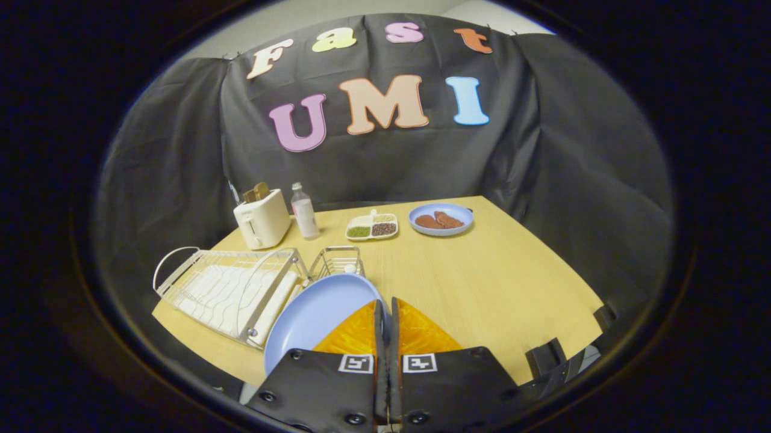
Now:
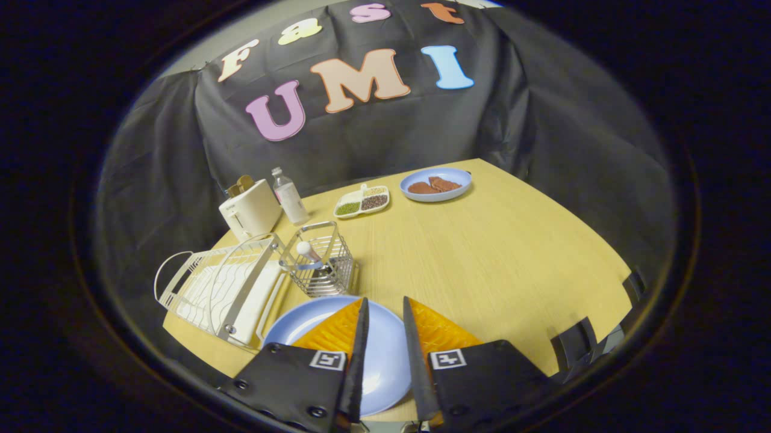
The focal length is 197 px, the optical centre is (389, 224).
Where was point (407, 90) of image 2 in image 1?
[426, 121]
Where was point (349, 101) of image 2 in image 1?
[370, 125]
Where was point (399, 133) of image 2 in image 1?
[412, 163]
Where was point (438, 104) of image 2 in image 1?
[452, 139]
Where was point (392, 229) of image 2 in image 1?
[399, 256]
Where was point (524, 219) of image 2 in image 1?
[514, 258]
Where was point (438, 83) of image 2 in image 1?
[456, 117]
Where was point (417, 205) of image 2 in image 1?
[422, 237]
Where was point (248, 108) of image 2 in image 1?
[272, 113]
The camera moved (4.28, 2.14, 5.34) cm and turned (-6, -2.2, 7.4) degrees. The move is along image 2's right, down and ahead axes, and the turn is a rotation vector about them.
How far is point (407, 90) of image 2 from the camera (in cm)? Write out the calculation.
In image 1: (426, 121)
Lens distortion: too large to triangulate
Depth by eye: about 57.0 cm
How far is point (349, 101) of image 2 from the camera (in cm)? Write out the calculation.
In image 1: (370, 125)
Lens distortion: too large to triangulate
Depth by eye: about 60.2 cm
